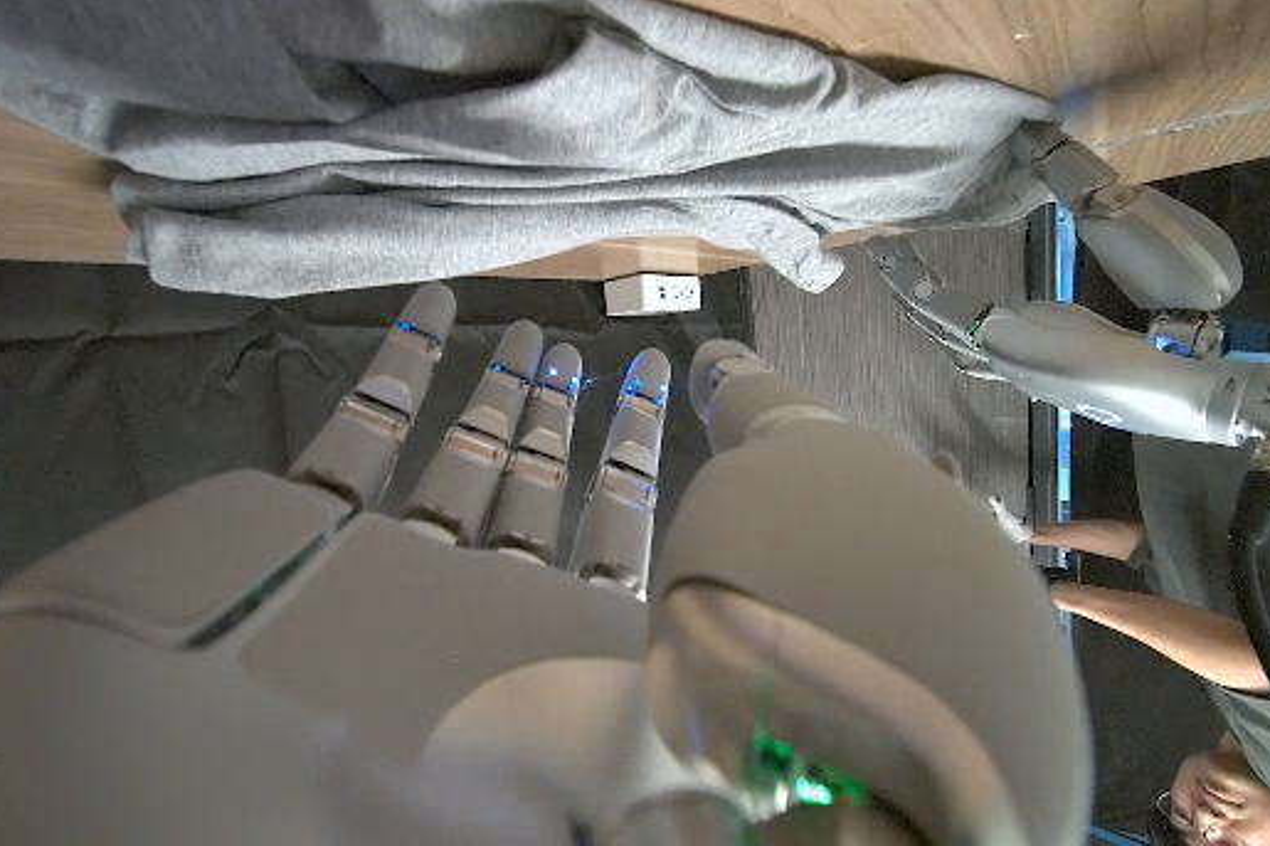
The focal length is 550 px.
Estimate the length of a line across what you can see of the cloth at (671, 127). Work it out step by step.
True size ≈ 42.8 cm
Opposite edges: (48, 127), (1014, 127)
Size in the image = 1014 - 48 = 966 px
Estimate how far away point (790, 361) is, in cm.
179.0
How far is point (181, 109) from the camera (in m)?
0.185
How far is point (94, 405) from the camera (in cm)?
38.4
